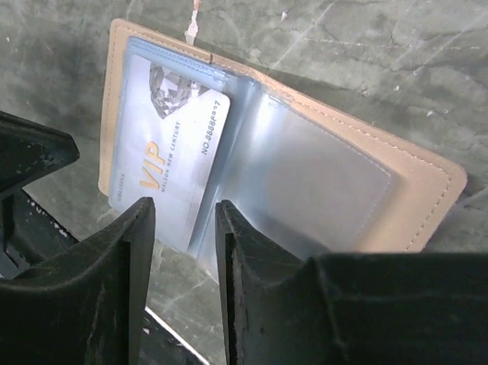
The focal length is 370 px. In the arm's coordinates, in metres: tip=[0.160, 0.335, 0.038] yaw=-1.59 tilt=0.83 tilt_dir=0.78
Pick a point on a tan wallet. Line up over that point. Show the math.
Tan wallet: at (423, 183)
Where the gripper would land: (215, 189)
Offset right in the picture ≈ 0.078 m
Offset up in the picture ≈ 0.022 m
Picture right, in the arm's axes = (cos(yaw), sin(yaw)) = (cos(-1.59), sin(-1.59)) = (-0.019, -1.000)
Picture up, in the arm's axes = (-sin(yaw), cos(yaw)) = (1.000, -0.019)
Move = offset right · picture right + offset up · picture up = 0.078 · (-0.019, -1.000) + 0.022 · (1.000, -0.019) = (0.021, -0.078) m
Goal = tip + move = (0.160, 0.335) + (0.021, -0.078) = (0.181, 0.257) m
Distance to move = √(0.021² + (-0.078)²) = 0.081 m
Lined up to begin with (within 0.02 m)? 0.081 ≥ 0.02, so no
